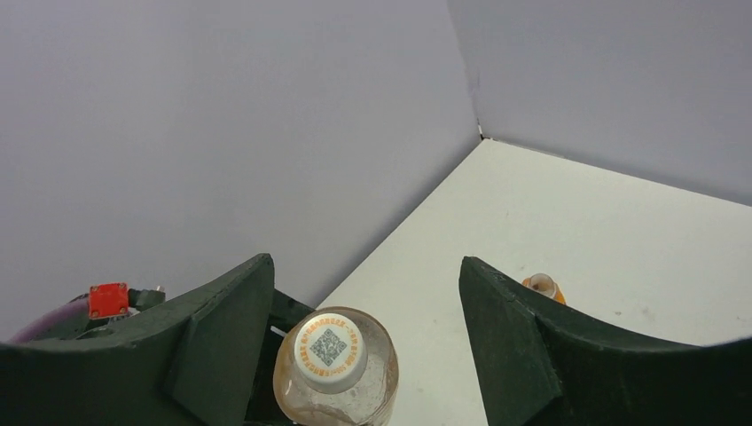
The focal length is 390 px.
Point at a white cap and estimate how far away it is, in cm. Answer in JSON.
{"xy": [330, 343], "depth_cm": 16.4}
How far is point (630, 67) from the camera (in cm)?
59.8
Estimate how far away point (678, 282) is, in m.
0.572
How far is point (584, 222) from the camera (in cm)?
70.2
